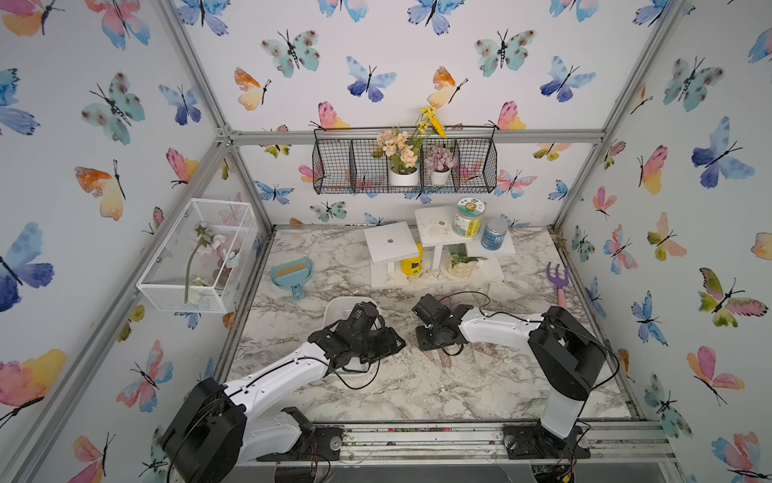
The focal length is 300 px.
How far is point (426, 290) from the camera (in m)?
1.05
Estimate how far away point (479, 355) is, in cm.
90.3
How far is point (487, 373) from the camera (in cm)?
86.8
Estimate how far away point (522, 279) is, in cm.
107.6
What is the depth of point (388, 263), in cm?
104.5
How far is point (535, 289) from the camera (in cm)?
105.1
